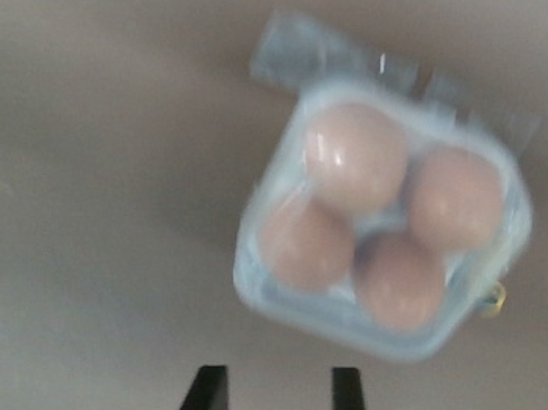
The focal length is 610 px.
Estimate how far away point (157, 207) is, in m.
0.30
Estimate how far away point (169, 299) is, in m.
0.33
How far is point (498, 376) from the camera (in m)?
0.35
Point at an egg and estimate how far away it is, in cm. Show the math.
Location: (354, 155)
Opposite edges: (355, 104), (355, 215)
Size in the image = 215 - 104 = 111 px
True size ≈ 4.5 cm
Depth = focal length × true size / size in the image = 610 × 4.5 / 111 = 24.7 cm
